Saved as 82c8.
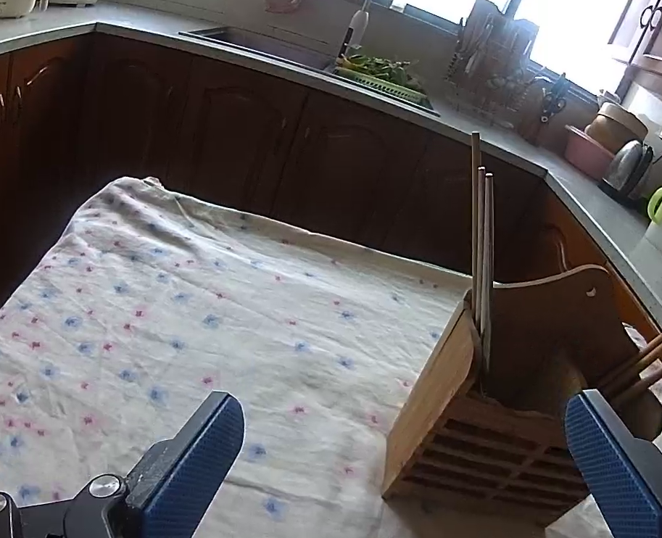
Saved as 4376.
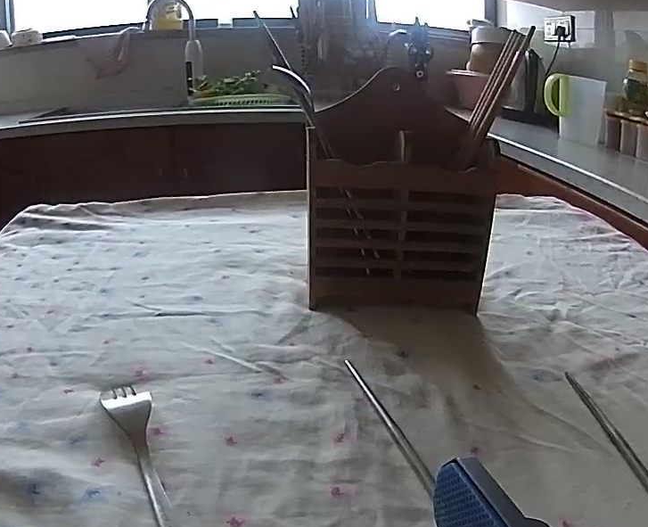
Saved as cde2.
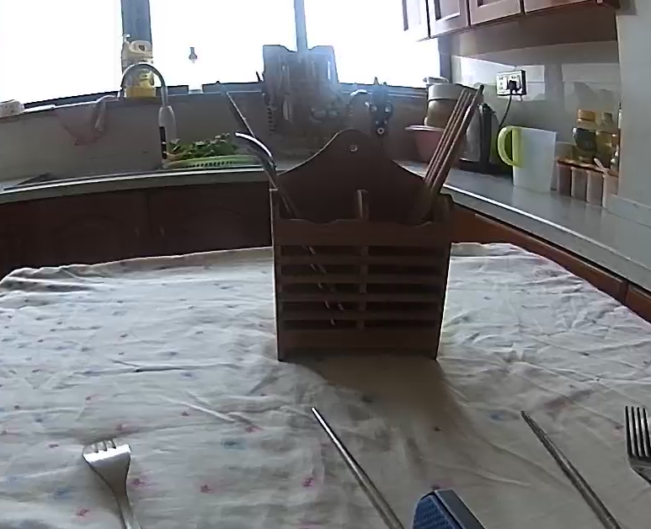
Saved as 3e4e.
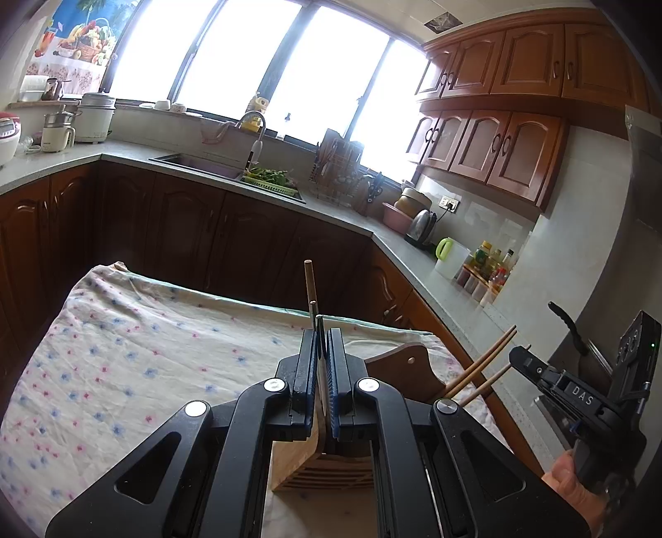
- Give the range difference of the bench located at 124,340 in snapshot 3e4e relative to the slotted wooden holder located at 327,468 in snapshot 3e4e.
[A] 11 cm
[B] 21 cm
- A
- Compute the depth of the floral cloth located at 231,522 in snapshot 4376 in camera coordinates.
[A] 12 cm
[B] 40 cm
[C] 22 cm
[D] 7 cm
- C
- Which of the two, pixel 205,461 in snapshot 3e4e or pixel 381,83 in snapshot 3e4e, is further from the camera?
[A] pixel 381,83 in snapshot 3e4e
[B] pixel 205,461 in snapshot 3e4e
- A
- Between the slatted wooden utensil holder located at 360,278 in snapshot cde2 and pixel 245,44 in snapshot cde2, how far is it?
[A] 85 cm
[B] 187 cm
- B
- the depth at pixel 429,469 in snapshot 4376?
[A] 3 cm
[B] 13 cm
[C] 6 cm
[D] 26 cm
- D
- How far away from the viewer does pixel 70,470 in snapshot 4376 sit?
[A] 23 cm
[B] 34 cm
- A
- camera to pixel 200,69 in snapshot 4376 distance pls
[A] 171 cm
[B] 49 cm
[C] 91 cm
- A
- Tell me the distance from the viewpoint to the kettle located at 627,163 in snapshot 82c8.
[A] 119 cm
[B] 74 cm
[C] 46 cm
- A
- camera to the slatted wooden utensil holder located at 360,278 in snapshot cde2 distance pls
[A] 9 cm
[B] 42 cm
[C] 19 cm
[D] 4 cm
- B
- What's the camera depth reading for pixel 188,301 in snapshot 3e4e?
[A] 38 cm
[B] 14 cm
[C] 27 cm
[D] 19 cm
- A
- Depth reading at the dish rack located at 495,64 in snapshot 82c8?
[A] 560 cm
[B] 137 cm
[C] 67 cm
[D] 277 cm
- B
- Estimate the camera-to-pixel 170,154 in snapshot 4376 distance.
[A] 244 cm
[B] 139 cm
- B
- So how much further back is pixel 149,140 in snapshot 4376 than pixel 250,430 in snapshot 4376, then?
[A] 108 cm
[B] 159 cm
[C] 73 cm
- A
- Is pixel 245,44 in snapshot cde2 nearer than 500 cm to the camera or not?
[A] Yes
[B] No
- A
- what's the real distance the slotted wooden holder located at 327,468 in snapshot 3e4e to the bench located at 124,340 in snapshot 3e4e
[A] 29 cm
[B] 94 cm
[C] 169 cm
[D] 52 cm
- A
